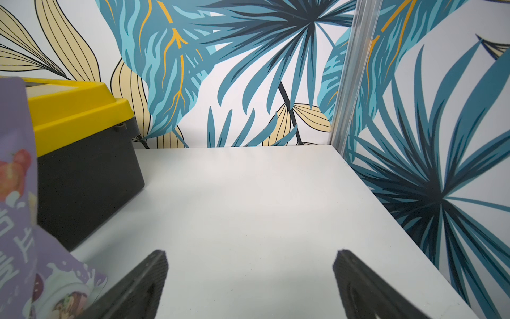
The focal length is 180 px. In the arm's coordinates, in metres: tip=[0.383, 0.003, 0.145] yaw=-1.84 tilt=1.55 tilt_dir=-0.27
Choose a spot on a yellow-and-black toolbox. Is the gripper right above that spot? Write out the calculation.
Yellow-and-black toolbox: pixel (82, 165)
Spot straight below the gripper: below the picture
Offset right in the picture: about -0.219 m
Offset up in the picture: about 0.137 m
Picture right, in the arm's axes = (cos(yaw), sin(yaw)) = (cos(-1.84), sin(-1.84)) = (-0.266, -0.964)
Picture up, in the arm's axes = (-sin(yaw), cos(yaw)) = (0.964, -0.266)
Move = offset right * picture right + offset up * picture up = -0.219 * (-0.266, -0.964) + 0.137 * (0.964, -0.266) = (0.190, 0.175) m
New position = tip + move = (0.383, 0.003) + (0.190, 0.175) = (0.573, 0.178) m
Distance to move = sqrt(0.190^2 + 0.175^2) = 0.258 m
Lined up (within 0.02 m)? 0.258 >= 0.02, so no
